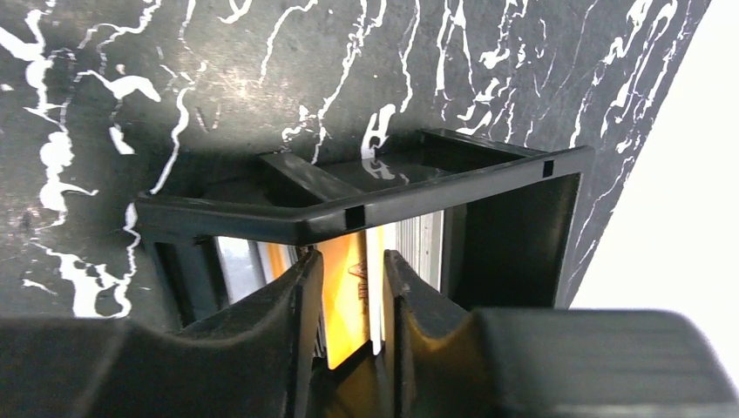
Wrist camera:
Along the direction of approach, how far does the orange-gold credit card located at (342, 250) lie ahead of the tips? 1.4 cm
